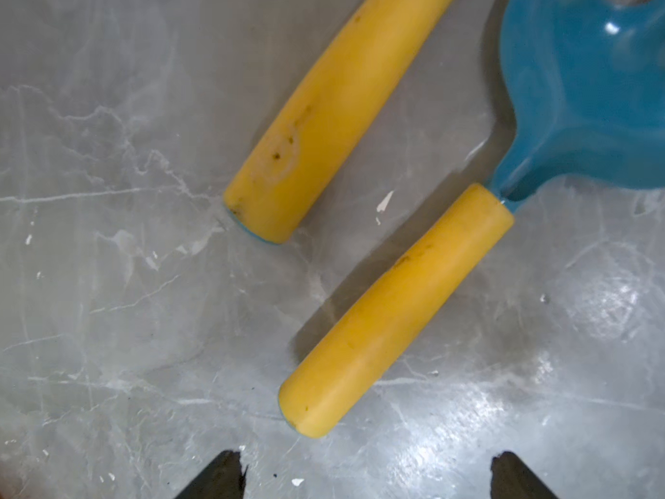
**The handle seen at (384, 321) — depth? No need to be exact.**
Approx. 11 cm.

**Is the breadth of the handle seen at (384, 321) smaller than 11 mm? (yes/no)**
No.

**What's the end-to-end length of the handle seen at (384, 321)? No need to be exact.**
Approx. 10 cm.

